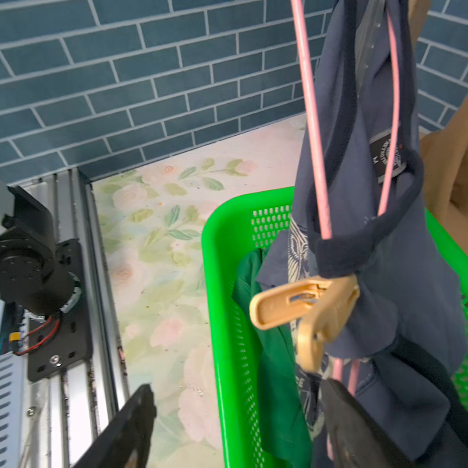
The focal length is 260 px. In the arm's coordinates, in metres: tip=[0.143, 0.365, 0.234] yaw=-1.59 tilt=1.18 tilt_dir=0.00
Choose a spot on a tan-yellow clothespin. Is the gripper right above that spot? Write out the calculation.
Tan-yellow clothespin: at (287, 301)
Where the gripper would land: (241, 441)
Offset right in the picture ≈ 0.022 m
Offset up in the picture ≈ 0.030 m
Picture right, in the arm's axes = (cos(yaw), sin(yaw)) = (cos(-1.59), sin(-1.59)) = (-0.019, -1.000)
Picture up, in the arm's axes = (-sin(yaw), cos(yaw)) = (1.000, -0.019)
Move = offset right × picture right + offset up × picture up = 0.022 × (-0.019, -1.000) + 0.030 × (1.000, -0.019) = (0.030, -0.023) m
Target = tip + move = (0.143, 0.365) + (0.030, -0.023) = (0.173, 0.342) m
Length of the move = √(0.030² + (-0.023)²) = 0.038 m
Lined up (within 0.02 m)? 0.038 ≥ 0.02, so no
